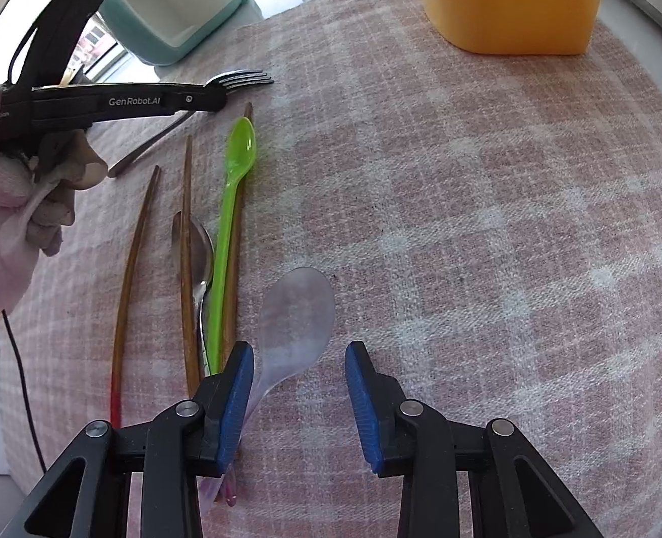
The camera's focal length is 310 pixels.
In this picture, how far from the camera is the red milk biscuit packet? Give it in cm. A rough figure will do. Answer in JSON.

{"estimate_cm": null}

What's the camera depth reading for the translucent plastic spoon? Give it in cm. A rough figure will do. Answer in JSON.

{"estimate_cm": 14}

Camera-to-checked cloth near x=457, y=186 range? Give it in cm. A rough figure will do. Answer in JSON.

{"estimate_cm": 13}

Length of the straight line joining point x=146, y=240 and point x=491, y=209? Give it in cm. A rough figure will do. Answer in JSON.

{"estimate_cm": 21}

Camera distance of point x=440, y=225? Give it in cm. A rough figure will do. Answer in JSON.

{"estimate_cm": 13}

